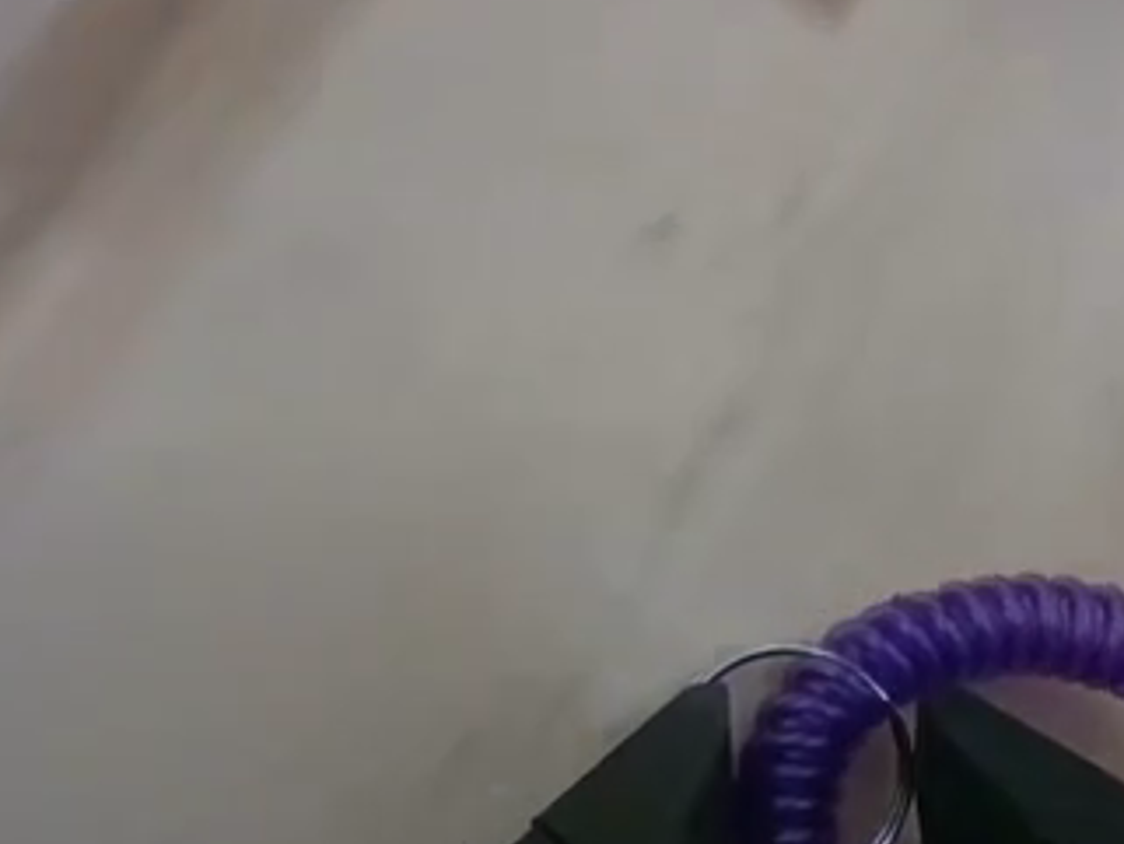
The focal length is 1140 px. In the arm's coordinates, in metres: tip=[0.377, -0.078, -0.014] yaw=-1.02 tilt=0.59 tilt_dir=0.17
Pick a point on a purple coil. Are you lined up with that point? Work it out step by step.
Purple coil: at (1031, 625)
Spot straight below the gripper: (828, 726)
Error right in the image ≈ 0.017 m
Error up in the image ≈ 0.009 m
Image right, in the arm's axes = (cos(yaw), sin(yaw)) = (cos(-1.02), sin(-1.02)) = (0.523, -0.852)
Image up, in the arm's axes = (-sin(yaw), cos(yaw)) = (0.852, 0.523)
Move = error right · image right + error up · image up = 0.017 · (0.523, -0.852) + 0.009 · (0.852, 0.523) = (0.017, -0.010) m
New position = tip + move = (0.377, -0.078) + (0.017, -0.010) = (0.394, -0.088) m
Length of the move = √(0.017² + (-0.010)²) = 0.01972 m
Lined up (within 0.02 m)? 0.01972 < 0.02, so yes
